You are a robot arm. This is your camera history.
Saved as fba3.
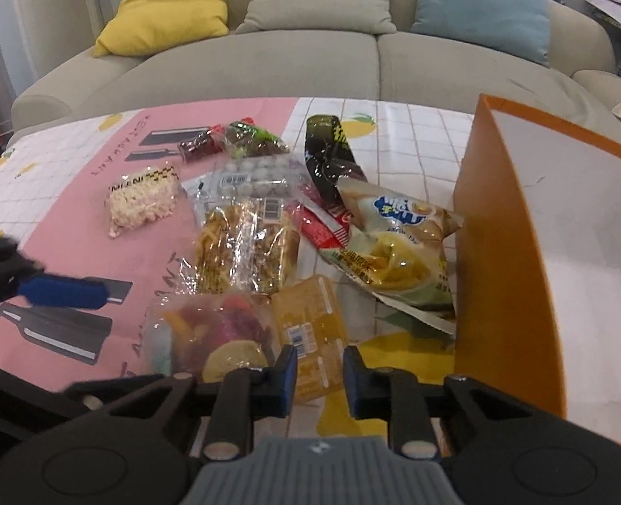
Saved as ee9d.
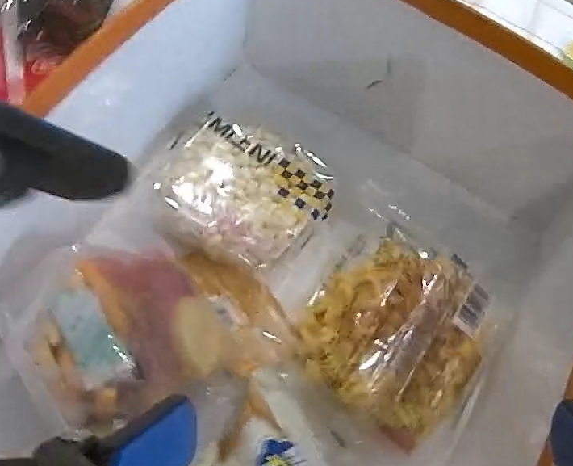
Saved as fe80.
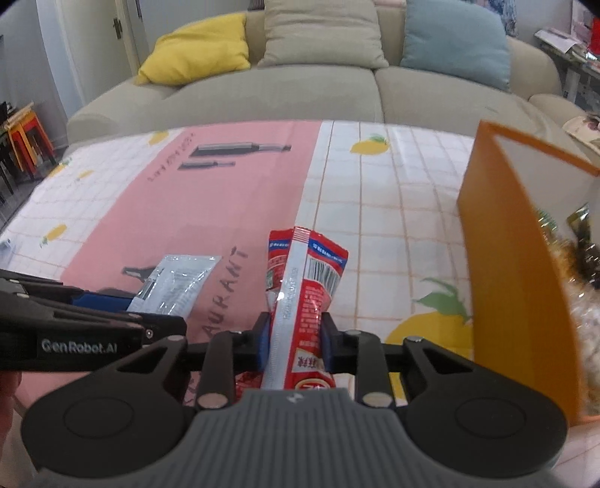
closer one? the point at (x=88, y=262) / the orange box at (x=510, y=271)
the orange box at (x=510, y=271)

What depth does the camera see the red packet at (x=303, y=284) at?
5.7 inches

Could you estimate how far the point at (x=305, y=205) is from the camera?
12.6 inches

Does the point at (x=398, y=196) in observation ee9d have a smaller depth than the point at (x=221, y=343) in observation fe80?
no

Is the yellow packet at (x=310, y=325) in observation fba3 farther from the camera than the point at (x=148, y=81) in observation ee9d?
no

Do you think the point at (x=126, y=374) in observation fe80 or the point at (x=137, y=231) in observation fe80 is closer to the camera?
the point at (x=126, y=374) in observation fe80

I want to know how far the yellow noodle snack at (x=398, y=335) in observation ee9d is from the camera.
10.3 inches

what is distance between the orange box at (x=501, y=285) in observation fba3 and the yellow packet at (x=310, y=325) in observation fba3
4.2 inches

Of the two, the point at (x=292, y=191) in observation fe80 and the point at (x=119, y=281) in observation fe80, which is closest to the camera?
the point at (x=119, y=281) in observation fe80

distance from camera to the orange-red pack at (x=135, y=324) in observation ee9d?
8.9 inches

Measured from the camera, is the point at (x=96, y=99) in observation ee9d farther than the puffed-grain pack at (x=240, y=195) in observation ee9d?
no

